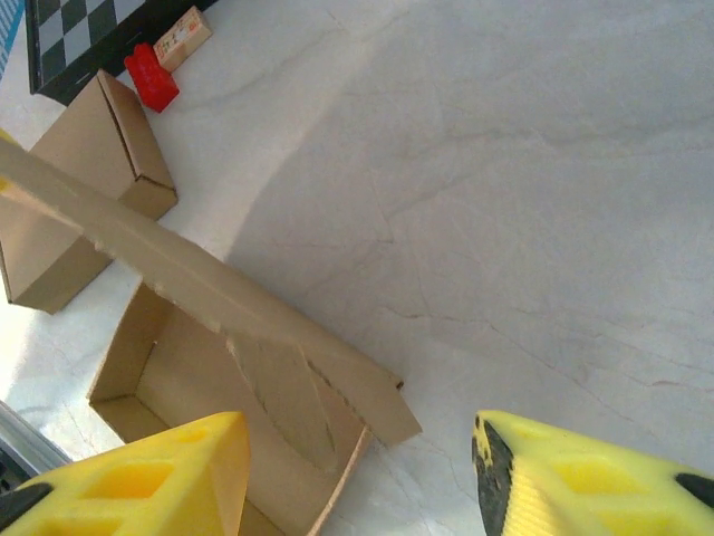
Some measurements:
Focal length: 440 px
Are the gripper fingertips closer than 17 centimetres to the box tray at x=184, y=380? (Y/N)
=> N
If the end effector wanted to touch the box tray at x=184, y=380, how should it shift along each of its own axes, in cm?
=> It's 13.9 centimetres left, 16.5 centimetres down and 21.1 centimetres forward.
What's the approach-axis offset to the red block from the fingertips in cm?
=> Around 38.7 centimetres forward.
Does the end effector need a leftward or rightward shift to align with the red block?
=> Left, judging by the image.
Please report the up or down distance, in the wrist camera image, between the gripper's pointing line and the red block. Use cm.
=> Roughly 5.2 centimetres up.
